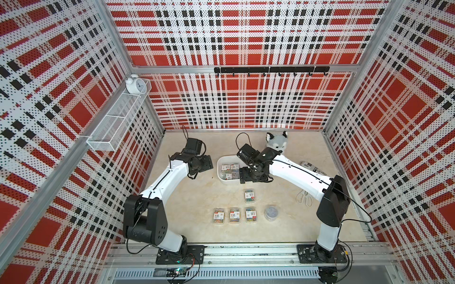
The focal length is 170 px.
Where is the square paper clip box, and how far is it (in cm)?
(251, 213), 84.4 cm
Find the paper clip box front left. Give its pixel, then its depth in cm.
(234, 213), 84.6 cm
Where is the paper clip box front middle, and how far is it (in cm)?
(219, 213), 84.8 cm
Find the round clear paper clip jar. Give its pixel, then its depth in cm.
(270, 213), 84.2 cm
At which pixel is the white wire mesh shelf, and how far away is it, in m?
(107, 135), 0.696 m
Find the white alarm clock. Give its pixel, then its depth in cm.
(134, 85), 81.0 cm
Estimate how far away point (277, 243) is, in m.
0.793
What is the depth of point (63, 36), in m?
0.573
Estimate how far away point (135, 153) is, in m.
0.973
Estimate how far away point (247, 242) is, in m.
0.786
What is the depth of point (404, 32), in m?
0.696
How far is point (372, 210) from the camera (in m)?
0.868
